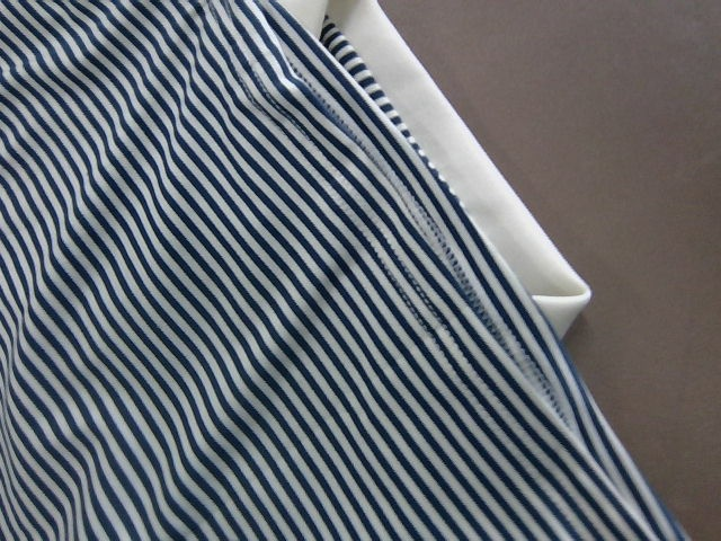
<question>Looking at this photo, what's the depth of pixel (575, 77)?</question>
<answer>Around 0.212m.</answer>
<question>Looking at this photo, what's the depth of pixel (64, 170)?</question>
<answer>Around 0.228m.</answer>
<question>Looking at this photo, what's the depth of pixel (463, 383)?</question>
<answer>Around 0.191m.</answer>
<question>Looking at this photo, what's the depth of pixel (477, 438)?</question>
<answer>Around 0.190m.</answer>
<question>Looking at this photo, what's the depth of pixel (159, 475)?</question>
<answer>Around 0.205m.</answer>
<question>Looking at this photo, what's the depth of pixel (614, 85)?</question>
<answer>Around 0.209m.</answer>
